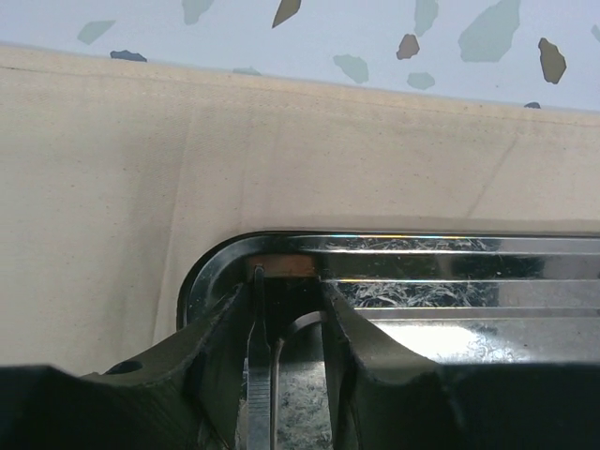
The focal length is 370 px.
Question: Say the depth of the point at <537, 159>.
Answer: 15.4 centimeters

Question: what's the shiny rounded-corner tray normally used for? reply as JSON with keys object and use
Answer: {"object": "tray", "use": "holding and carrying items"}

Question: Estimate the distance between the camera and the point at <395, 37>.
Answer: 14.5 centimeters

Question: Is the camera more than 30 centimeters away from the thin silver instrument at <259, 376>? True or false?
Answer: false

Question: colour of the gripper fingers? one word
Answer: Black

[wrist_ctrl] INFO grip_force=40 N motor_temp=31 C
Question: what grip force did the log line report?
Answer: The log reported a grip force of 40 N.

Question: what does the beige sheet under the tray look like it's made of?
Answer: Woven fabric, probably canvas

